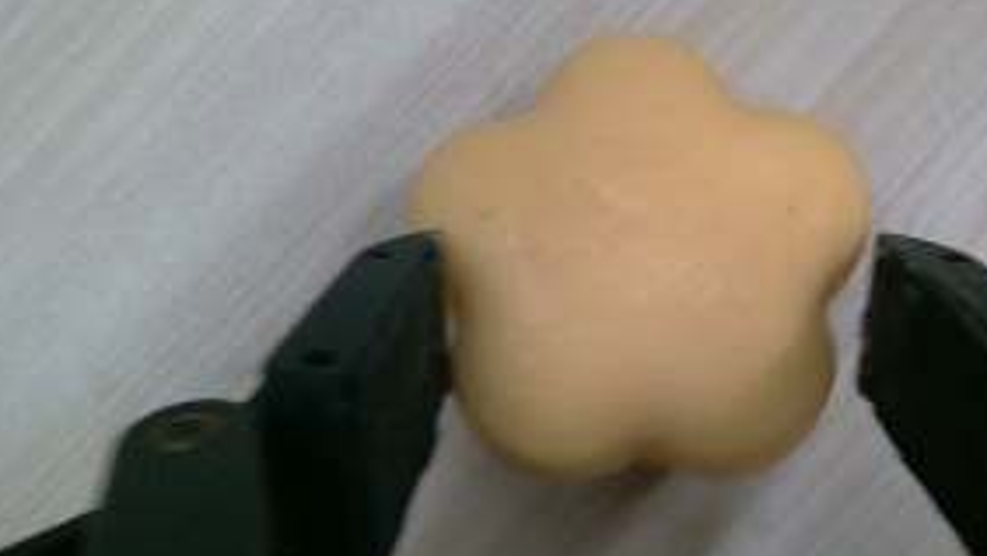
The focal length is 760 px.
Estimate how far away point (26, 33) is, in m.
0.128
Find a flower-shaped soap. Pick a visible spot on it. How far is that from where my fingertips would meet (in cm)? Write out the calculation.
Where the fingertips would meet: pixel (673, 304), depth ≈ 11.2 cm
Flower-shaped soap: pixel (593, 302), depth ≈ 8.9 cm
Forward = object depth - fingertip depth = 8.9 - 11.2 = -2.3 cm
Right of the fingertips ≈ -1.1 cm
Down from the fingertips ≈ -0.1 cm
Total distance = √(forward² + right² + down²) = √((-2.3)² + (-1.1)² + (-0.1)²) = 2.6 cm
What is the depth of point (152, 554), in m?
0.056
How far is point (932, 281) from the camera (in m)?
0.087
